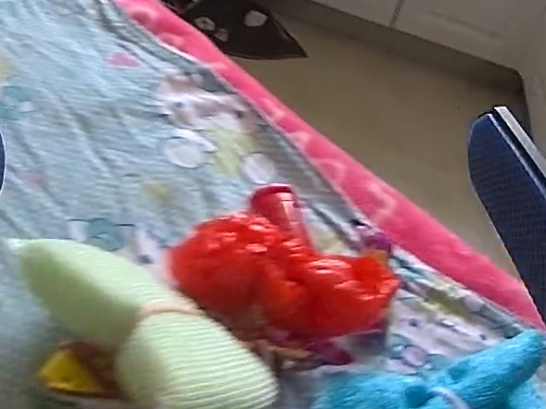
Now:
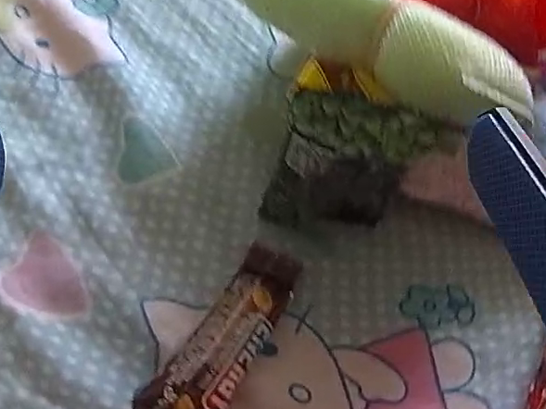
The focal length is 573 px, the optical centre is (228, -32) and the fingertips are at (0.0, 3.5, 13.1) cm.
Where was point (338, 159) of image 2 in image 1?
out of view
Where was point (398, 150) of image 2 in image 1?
out of view
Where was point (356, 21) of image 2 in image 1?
[105, 322]
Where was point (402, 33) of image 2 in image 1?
[135, 348]
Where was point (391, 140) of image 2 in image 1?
out of view
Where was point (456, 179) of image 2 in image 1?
out of view
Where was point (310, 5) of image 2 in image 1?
[68, 299]
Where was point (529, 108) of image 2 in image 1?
out of view
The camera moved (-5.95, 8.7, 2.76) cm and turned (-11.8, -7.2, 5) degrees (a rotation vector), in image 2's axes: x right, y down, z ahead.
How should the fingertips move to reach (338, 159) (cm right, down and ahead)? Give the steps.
In image 1: out of view, so can't triangulate
Depth by eye ≈ 17.1 cm
Right of the camera ≈ 3.5 cm
Down from the camera ≈ 6.0 cm
Offset = (right, down, depth) - fingertips = (3.5, 6.0, 17.1) - (0.0, 3.5, 13.1) = (3.5, 2.5, 4.0) cm
Between the fingers? no
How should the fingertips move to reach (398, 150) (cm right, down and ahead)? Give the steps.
In image 1: out of view, so can't triangulate
Depth by eye ≈ 16.5 cm
Right of the camera ≈ 5.2 cm
Down from the camera ≈ 5.6 cm
Offset = (right, down, depth) - fingertips = (5.2, 5.6, 16.5) - (0.0, 3.5, 13.1) = (5.2, 2.1, 3.4) cm
Between the fingers? no
